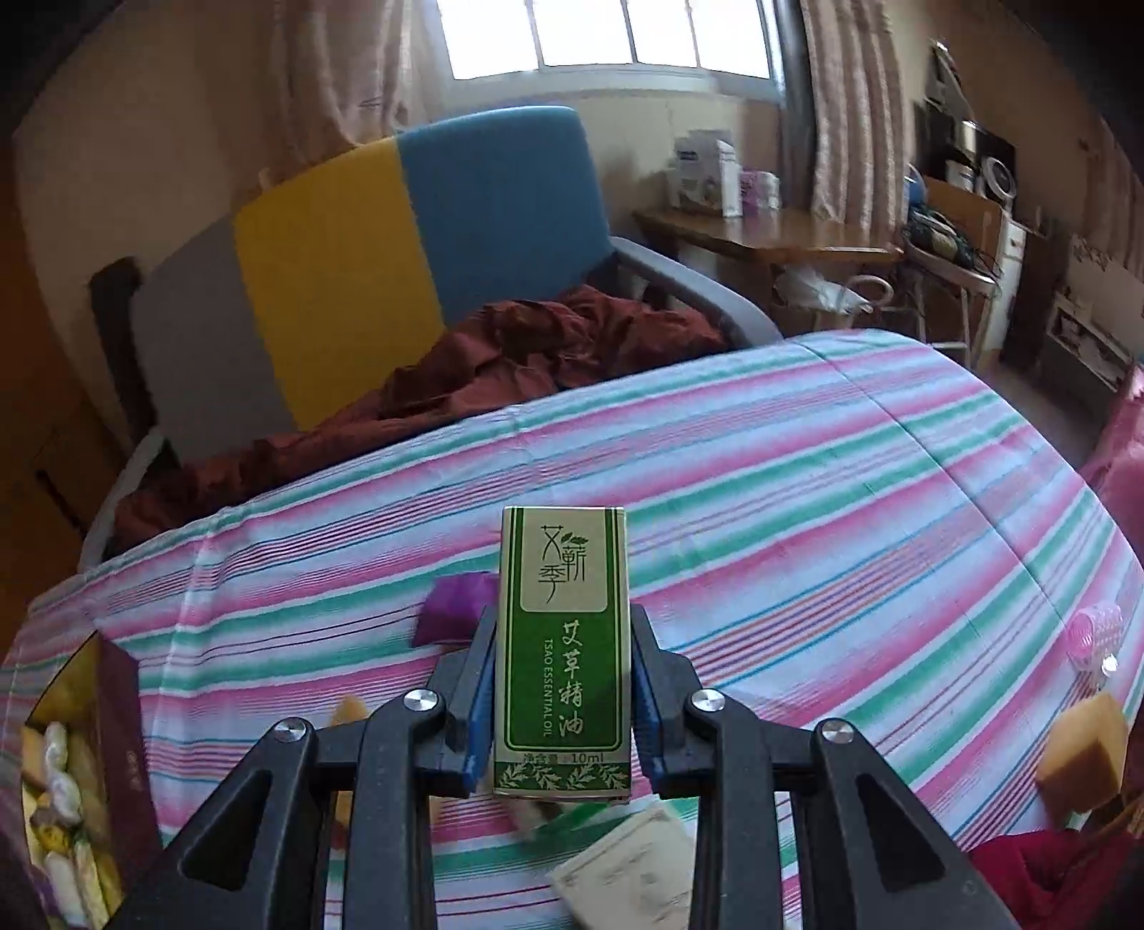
Depth-wise, of the green box @ (562, 731) and the white box @ (708, 169), the nearer is the green box.
The striped cloth @ (851, 534) sits 0.254 m from the camera.
Measured point to point, the striped cloth @ (851, 534) and the green box @ (562, 731) are 0.262 m apart.
